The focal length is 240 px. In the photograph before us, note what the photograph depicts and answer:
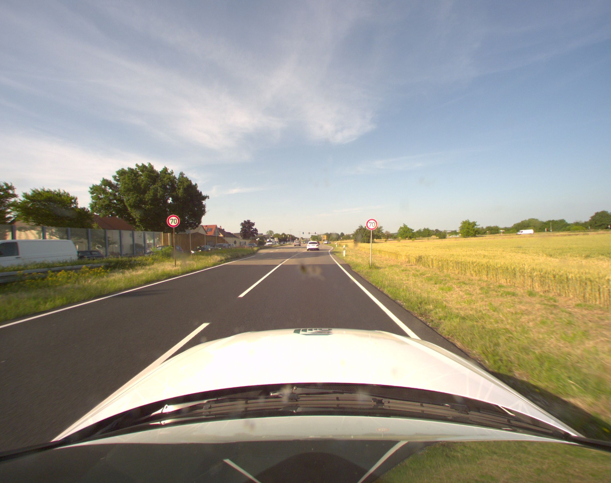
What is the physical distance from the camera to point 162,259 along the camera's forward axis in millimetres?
14627

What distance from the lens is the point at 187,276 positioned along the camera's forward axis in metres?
10.6

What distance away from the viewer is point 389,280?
8.15m

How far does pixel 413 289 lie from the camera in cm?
688

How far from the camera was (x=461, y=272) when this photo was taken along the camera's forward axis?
1036 centimetres

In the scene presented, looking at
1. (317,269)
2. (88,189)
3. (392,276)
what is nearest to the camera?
(392,276)

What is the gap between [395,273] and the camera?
407 inches

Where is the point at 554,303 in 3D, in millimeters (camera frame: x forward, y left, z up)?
(5556, -5971, -1456)

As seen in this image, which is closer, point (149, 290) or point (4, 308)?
point (4, 308)

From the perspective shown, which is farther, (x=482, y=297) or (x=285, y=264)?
(x=285, y=264)

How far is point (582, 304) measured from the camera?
5234 millimetres

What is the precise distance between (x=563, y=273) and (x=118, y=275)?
14.6 metres

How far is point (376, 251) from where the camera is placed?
25014 mm

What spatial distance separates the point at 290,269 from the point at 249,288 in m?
5.09

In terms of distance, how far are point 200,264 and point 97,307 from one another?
8956 mm

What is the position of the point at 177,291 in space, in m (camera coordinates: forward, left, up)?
(7.29, 3.90, -1.52)

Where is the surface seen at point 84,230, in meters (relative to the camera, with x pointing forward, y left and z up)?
(26.02, 23.92, 1.22)

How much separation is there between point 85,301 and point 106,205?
126ft

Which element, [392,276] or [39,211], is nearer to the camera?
[392,276]

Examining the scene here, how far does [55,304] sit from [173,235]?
34.8 m

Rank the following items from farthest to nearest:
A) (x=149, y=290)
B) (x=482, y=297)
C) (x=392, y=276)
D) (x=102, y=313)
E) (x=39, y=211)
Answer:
(x=39, y=211)
(x=392, y=276)
(x=149, y=290)
(x=482, y=297)
(x=102, y=313)

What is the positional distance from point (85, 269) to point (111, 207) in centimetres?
3517

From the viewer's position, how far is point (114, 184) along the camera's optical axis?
3722cm
